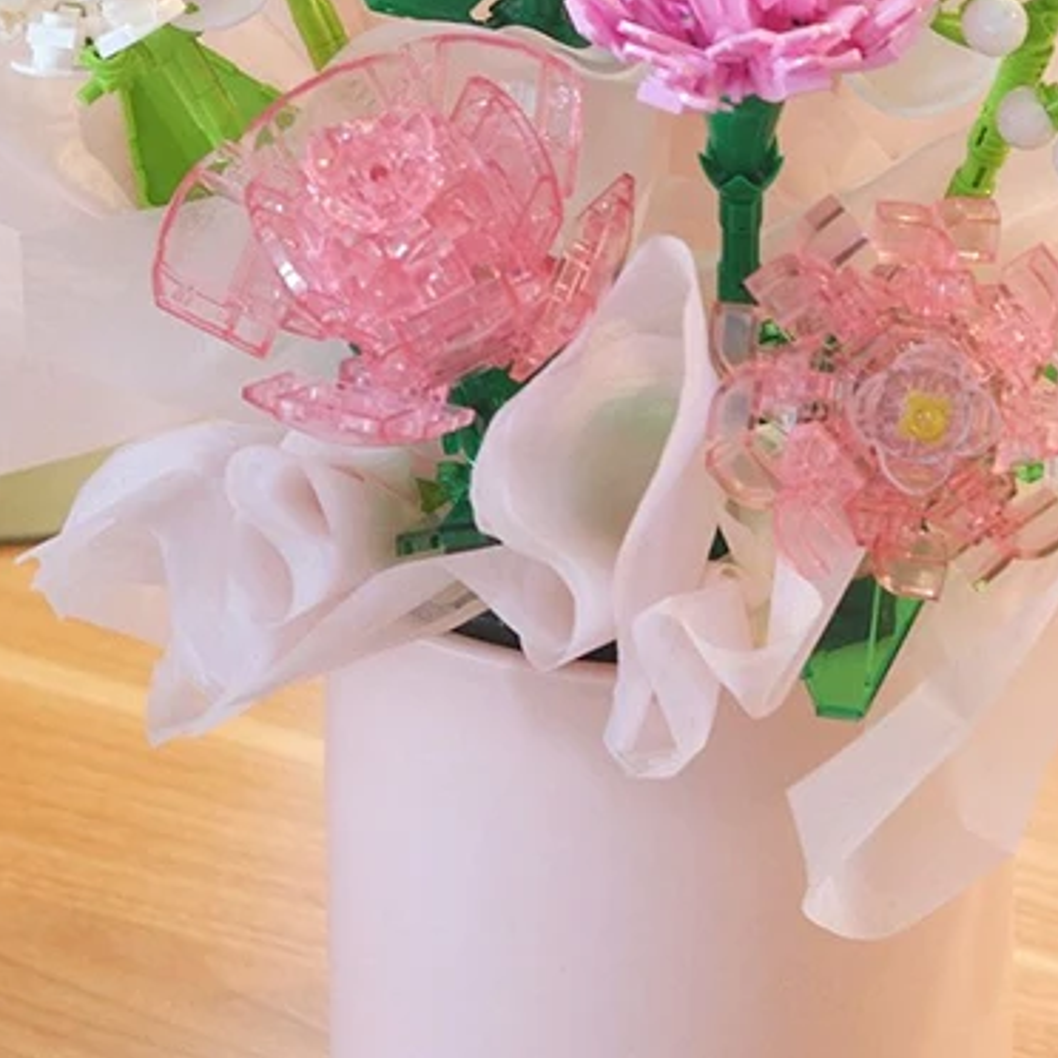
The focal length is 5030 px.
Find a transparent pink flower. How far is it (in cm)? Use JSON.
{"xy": [396, 234], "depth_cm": 86.7}
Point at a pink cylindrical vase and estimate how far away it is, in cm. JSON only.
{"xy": [629, 985], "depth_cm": 94.7}
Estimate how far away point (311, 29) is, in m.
0.94
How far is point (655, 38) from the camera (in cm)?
80.4
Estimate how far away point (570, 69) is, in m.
0.89
